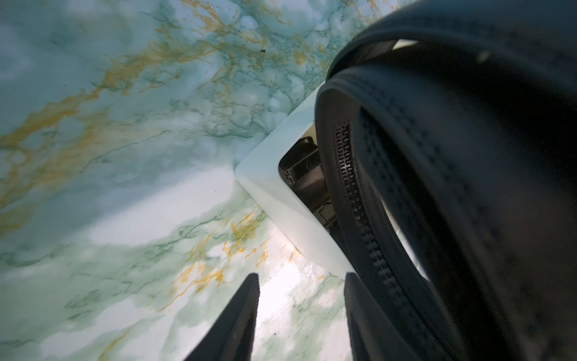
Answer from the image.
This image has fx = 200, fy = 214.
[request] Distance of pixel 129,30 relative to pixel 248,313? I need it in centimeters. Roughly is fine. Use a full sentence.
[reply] The distance from pixel 248,313 to pixel 129,30 is 17 centimeters.
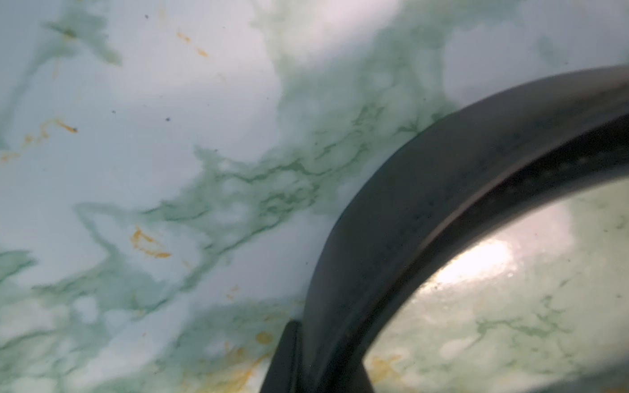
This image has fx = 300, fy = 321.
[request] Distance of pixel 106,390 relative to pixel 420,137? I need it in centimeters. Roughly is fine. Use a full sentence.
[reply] The distance from pixel 420,137 to pixel 106,390 is 12 centimeters.
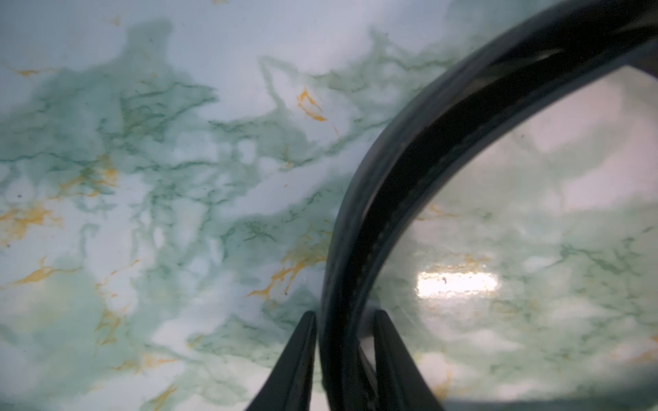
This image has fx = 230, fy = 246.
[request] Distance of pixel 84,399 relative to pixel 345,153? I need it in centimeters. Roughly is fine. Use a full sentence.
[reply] The distance from pixel 345,153 to pixel 84,399 is 16 centimeters.
